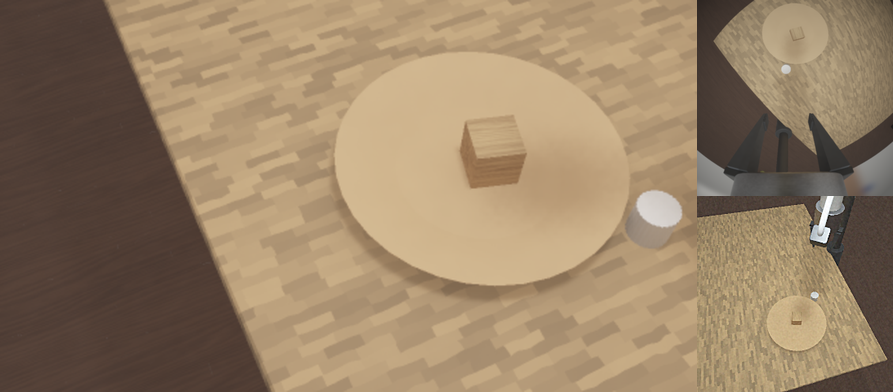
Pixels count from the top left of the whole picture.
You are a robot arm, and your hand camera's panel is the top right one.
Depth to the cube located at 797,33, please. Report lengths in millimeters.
About 259 mm.

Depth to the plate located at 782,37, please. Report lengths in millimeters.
About 294 mm.

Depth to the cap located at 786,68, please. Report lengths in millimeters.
About 324 mm.

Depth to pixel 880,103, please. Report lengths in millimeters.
About 462 mm.

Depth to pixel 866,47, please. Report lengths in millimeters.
About 313 mm.

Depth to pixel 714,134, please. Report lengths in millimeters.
About 1413 mm.

